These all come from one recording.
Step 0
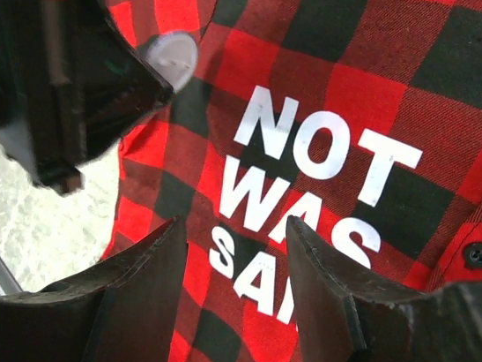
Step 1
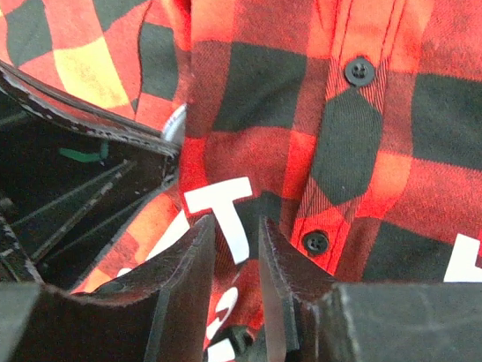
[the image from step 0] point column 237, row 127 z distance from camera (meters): 0.220
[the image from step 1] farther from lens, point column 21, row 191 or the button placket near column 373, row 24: button placket near column 373, row 24
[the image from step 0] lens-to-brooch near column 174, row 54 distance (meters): 0.202
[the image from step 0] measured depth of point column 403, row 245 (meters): 0.170
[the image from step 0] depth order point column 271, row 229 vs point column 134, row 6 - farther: point column 134, row 6
